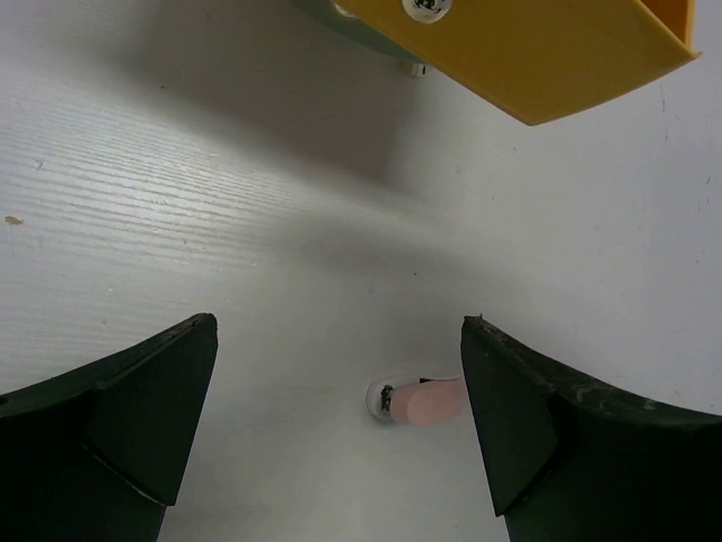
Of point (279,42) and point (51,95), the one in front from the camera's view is point (51,95).
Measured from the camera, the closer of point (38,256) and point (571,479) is point (571,479).
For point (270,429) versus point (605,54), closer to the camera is point (605,54).
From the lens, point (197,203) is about 10 inches away.
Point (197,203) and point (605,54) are 8 inches apart.
